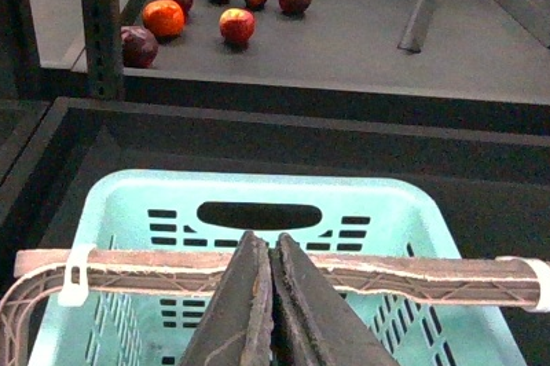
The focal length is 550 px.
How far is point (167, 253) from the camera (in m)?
0.244
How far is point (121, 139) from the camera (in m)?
0.804
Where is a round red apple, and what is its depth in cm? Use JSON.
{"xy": [235, 22], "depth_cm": 115.8}
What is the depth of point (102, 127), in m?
0.801
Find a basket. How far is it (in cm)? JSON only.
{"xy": [103, 355], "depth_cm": 39.5}
